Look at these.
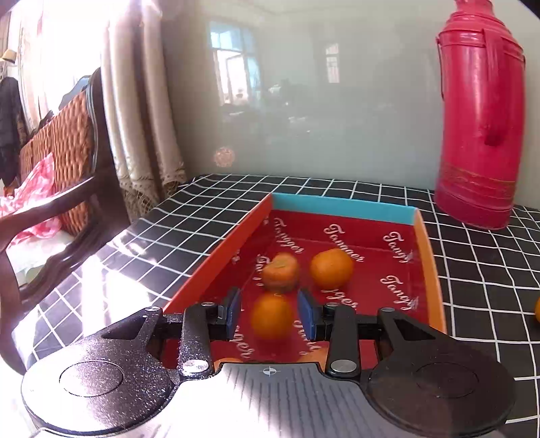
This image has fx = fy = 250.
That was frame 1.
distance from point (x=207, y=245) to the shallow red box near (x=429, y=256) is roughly 0.247 metres
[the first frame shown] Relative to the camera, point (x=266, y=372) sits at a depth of 0.059 metres.
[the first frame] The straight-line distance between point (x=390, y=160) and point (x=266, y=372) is 0.461 metres.
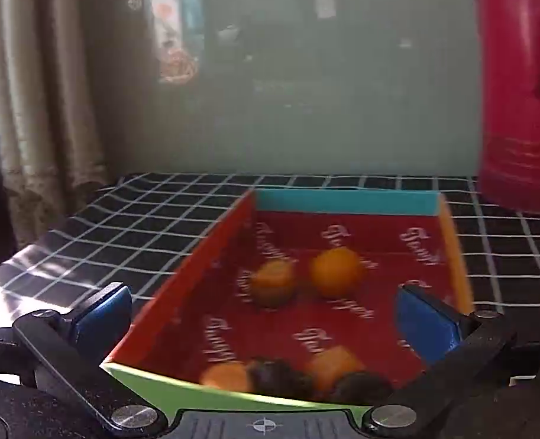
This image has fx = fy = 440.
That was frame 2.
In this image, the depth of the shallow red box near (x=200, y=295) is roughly 0.287 metres.
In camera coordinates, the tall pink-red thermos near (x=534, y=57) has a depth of 0.342 metres.
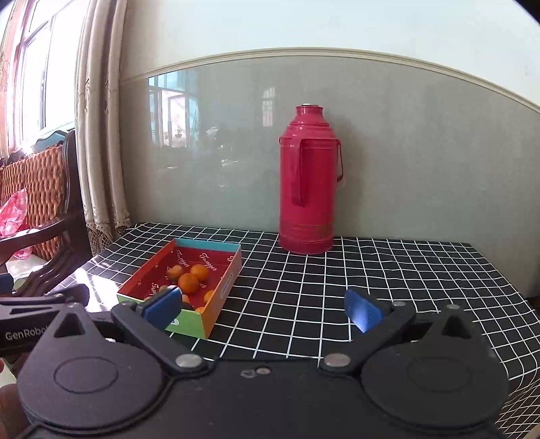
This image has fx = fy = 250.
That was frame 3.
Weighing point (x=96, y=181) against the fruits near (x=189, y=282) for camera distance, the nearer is the fruits near (x=189, y=282).
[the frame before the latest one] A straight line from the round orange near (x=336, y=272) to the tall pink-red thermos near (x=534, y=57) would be 0.276 metres long.
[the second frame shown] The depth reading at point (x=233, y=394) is 0.166 metres.
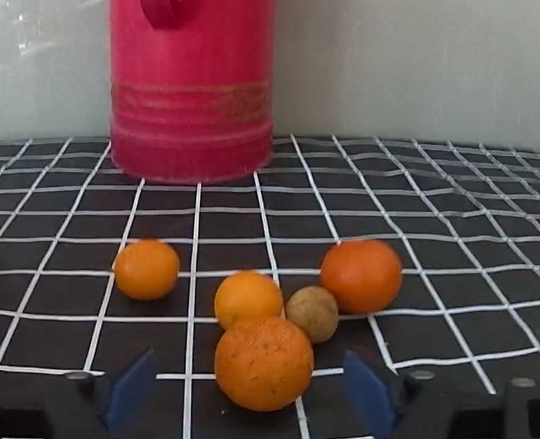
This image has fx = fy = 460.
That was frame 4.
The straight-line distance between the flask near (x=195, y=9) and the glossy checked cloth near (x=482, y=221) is 0.269 metres.
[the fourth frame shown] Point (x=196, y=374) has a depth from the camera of 0.191 metres.
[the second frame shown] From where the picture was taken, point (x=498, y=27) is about 0.372 metres away.
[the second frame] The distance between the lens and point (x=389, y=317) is 0.291 metres.
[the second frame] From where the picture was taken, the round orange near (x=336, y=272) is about 0.304 metres away.
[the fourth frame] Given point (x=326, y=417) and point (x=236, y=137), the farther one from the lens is point (x=236, y=137).
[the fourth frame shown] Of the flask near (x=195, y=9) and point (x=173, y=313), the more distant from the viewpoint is the flask near (x=195, y=9).
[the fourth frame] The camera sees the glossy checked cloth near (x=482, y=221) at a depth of 0.342 metres.
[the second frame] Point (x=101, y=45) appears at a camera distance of 0.651 metres.
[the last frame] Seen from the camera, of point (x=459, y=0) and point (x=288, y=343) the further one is point (x=459, y=0).
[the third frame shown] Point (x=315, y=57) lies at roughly 0.568 metres from the camera.
